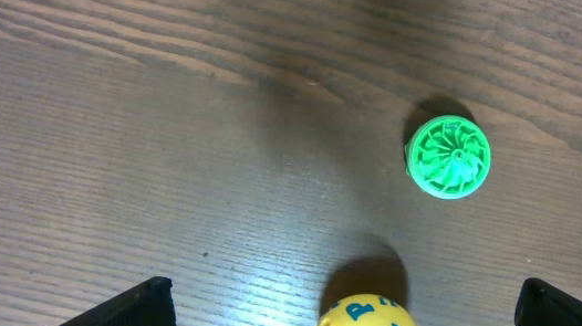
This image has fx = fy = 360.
Can you tell me if the ribbed green ball is too wide for a gripper that opens to 0.03 metres?
yes
Picture the camera frozen in place: which way must the ribbed green ball move to reach the horizontal centre of the image?
left
